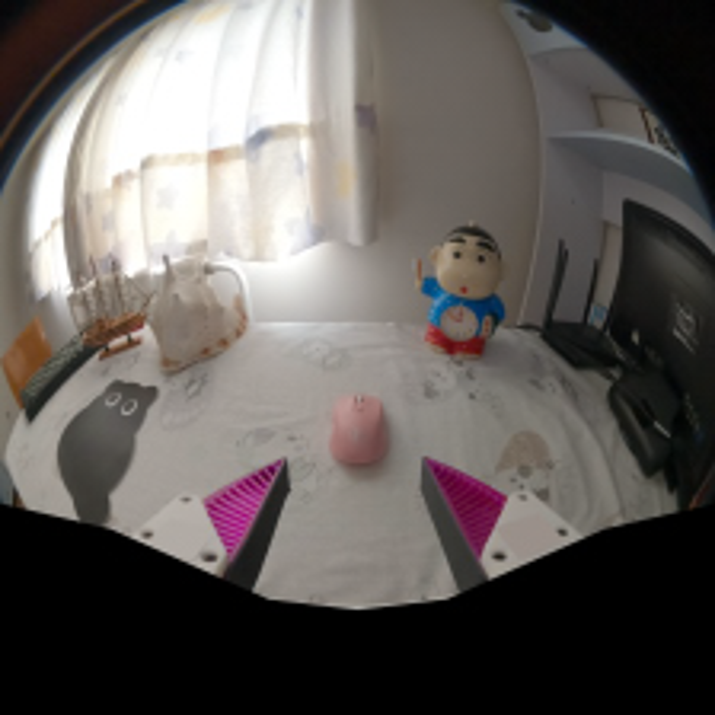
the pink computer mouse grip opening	6.2 centimetres
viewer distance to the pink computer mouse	29.7 centimetres
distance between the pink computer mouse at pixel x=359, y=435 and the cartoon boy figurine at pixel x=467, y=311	27.4 centimetres
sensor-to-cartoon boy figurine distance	42.9 centimetres
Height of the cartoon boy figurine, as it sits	21.0 centimetres
